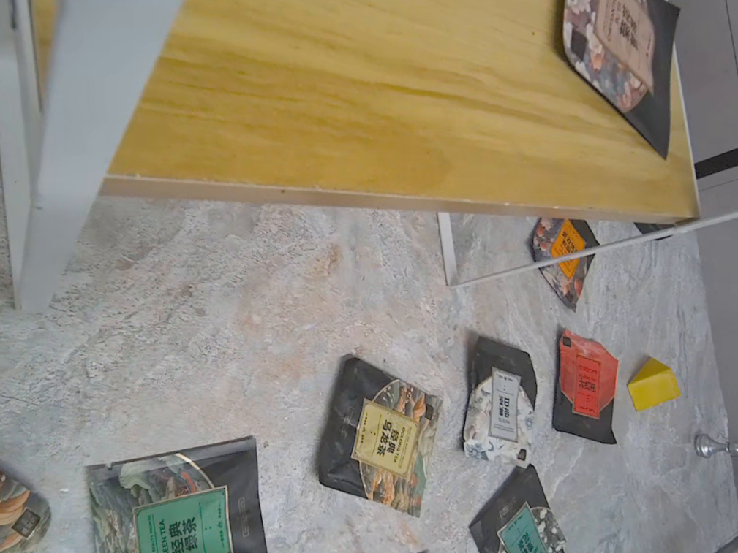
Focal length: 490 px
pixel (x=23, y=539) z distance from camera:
192 mm.
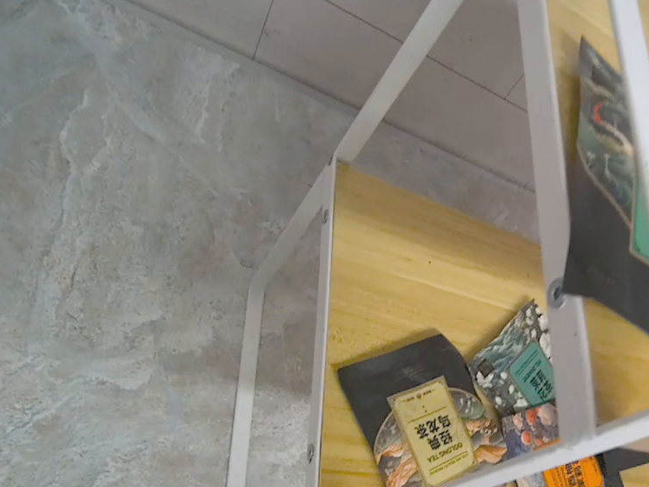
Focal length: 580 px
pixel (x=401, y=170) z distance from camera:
592 mm.
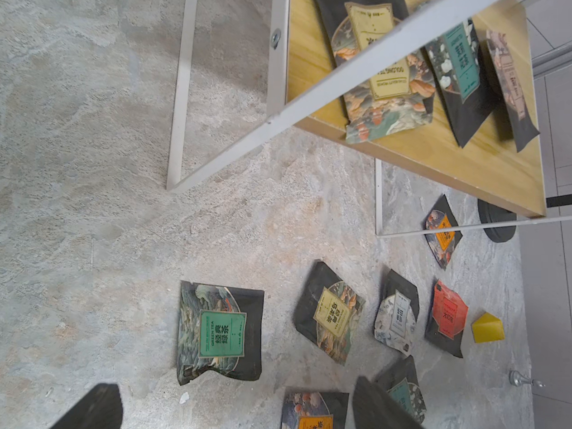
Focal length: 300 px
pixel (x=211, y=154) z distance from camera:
283 mm.
